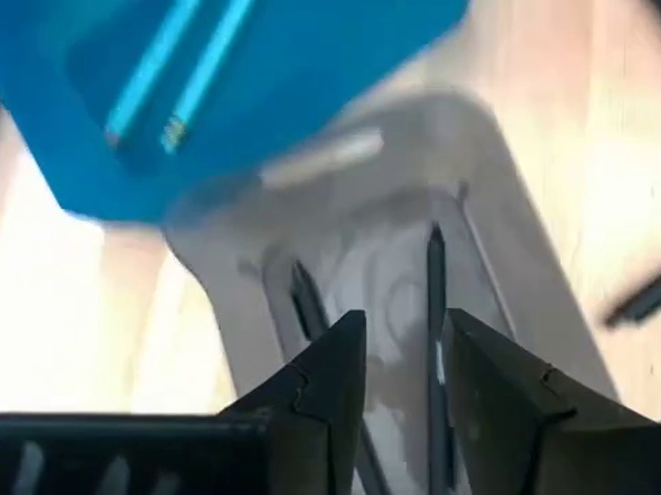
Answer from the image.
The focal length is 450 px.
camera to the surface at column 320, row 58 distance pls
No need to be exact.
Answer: 0.28 m
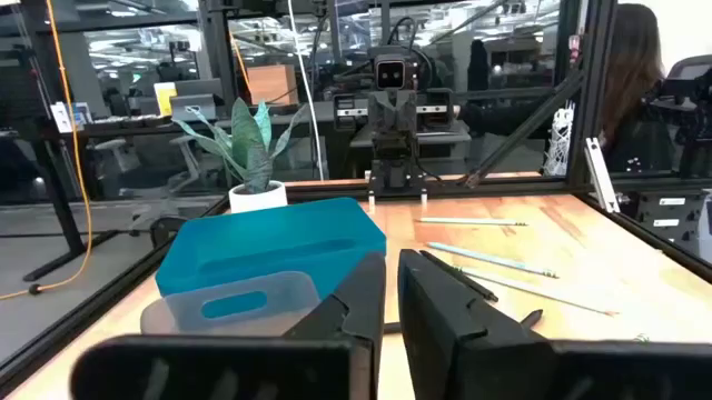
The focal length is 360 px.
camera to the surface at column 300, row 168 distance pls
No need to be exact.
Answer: 1.18 m
